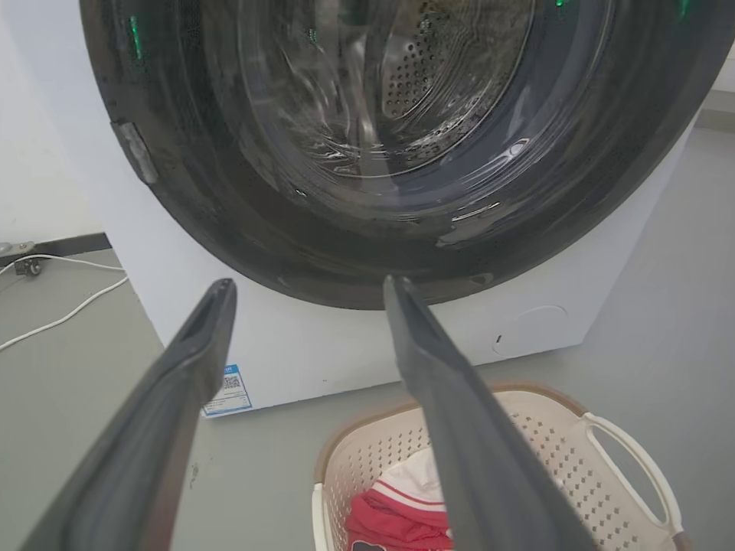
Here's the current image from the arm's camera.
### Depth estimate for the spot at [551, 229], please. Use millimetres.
415 mm

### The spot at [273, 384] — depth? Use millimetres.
546 mm

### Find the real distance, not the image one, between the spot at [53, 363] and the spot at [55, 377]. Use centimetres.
4.3 cm

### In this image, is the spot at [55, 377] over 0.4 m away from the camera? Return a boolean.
True

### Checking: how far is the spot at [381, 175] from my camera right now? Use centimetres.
42.2 cm

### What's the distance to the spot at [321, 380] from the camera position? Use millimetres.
566 mm

